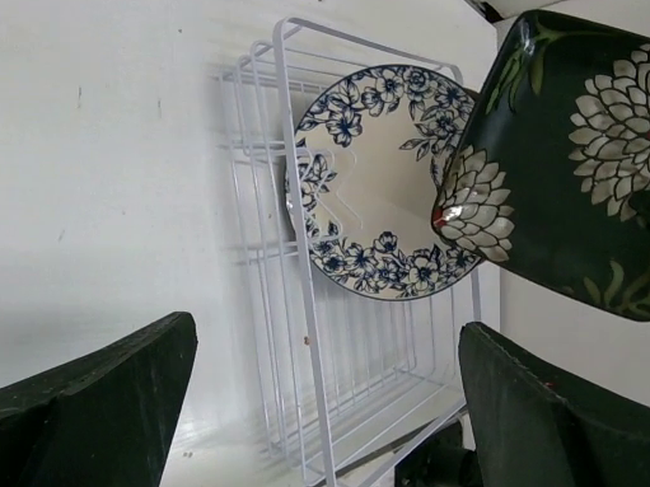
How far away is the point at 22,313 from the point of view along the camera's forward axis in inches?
13.27

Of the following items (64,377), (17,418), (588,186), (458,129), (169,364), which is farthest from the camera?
(458,129)

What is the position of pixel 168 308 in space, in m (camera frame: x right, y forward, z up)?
(-0.130, 0.419, -0.054)

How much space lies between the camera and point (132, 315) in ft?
1.299

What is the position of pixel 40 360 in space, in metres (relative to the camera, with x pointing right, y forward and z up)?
(-0.195, 0.343, -0.080)

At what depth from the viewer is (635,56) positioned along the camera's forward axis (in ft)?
1.158

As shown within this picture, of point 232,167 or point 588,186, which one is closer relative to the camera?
point 588,186

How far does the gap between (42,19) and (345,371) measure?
0.447 metres

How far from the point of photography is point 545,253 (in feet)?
1.263

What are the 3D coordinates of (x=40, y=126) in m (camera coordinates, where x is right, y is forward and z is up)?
(-0.195, 0.351, 0.080)

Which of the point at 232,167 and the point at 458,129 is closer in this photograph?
the point at 458,129

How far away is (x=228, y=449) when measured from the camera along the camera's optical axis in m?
0.460

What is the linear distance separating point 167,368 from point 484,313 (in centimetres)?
85.4

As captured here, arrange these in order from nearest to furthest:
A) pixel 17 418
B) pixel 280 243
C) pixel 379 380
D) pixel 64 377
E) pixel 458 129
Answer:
pixel 17 418 < pixel 64 377 < pixel 458 129 < pixel 280 243 < pixel 379 380

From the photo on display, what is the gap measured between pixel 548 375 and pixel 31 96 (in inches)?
14.64

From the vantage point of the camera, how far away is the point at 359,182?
494 millimetres

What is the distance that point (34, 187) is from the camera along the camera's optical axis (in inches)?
13.64

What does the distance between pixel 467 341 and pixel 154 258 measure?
0.329 metres

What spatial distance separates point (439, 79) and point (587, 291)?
215 mm

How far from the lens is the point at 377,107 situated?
18.53 inches

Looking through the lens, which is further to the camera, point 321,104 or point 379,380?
point 379,380

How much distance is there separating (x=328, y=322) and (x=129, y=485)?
1.558ft

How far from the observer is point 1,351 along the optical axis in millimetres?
326
